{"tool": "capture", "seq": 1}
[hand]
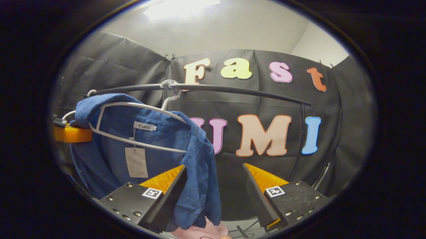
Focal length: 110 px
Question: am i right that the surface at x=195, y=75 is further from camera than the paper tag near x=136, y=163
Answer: Yep

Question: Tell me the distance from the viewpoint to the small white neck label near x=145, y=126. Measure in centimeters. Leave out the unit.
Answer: 20.1

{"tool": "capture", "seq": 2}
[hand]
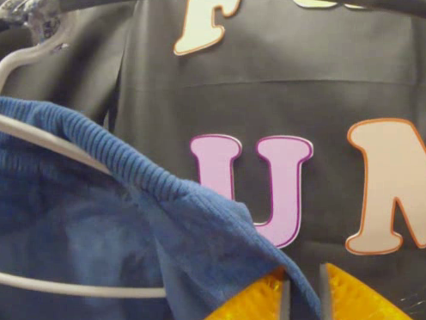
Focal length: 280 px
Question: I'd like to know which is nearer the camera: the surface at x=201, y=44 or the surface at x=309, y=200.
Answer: surface at x=309, y=200

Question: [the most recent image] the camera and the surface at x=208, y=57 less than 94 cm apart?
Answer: Yep

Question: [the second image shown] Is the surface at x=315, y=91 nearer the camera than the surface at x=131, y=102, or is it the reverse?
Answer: surface at x=315, y=91

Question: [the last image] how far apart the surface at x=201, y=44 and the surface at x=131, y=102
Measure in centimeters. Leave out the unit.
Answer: 27.7

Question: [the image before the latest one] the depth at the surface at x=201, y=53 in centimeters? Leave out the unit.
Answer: 91.1

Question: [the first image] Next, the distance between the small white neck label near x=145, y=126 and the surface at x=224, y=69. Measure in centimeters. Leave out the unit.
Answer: 81.9

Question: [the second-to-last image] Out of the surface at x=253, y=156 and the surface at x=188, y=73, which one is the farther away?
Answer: surface at x=188, y=73

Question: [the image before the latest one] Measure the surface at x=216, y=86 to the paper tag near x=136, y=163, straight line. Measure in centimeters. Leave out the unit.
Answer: 29.5

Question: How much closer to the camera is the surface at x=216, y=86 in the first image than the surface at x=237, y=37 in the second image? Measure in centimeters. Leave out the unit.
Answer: 37.5

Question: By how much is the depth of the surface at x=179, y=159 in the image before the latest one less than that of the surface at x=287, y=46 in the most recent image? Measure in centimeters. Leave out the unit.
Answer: 30.4

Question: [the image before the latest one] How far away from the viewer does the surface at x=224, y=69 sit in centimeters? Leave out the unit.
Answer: 78.8

